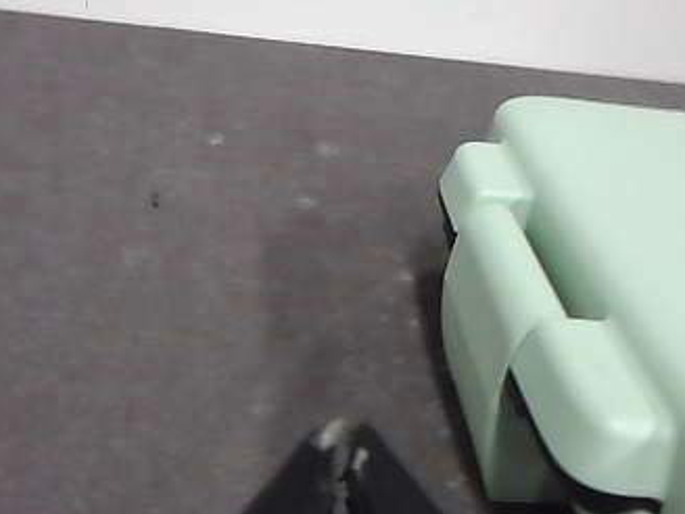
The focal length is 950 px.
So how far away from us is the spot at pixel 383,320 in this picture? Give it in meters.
Approx. 0.400 m.
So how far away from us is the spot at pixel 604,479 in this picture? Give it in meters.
Approx. 0.237 m.
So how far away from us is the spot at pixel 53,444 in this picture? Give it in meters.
Approx. 0.310 m.
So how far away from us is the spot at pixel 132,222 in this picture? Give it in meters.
Approx. 0.441 m.
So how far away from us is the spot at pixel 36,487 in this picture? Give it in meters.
Approx. 0.293 m.
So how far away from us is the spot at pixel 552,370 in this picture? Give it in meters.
Approx. 0.256 m.
